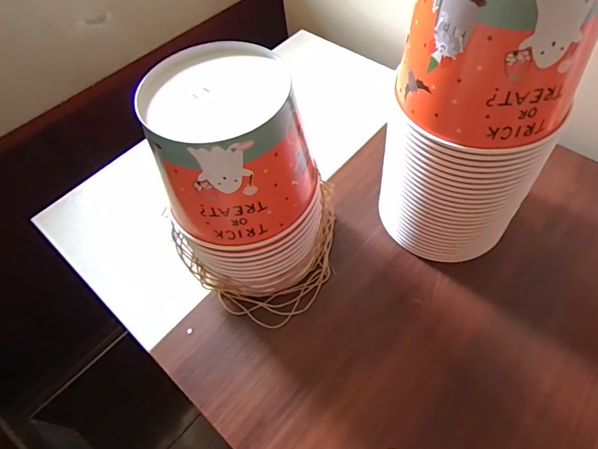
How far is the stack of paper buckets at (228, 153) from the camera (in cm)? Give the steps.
Edge pixels: (199, 44), (273, 292)
Actual size ≈ 27.1 cm
Size in the image = sqrt((273 - 199)^2 + (292 - 44)^2) = 259 px
Focal length ≈ 410 px
Distance = focal length * actual size / size in the image = 410 * 27.1 / 259 = 42.9 cm
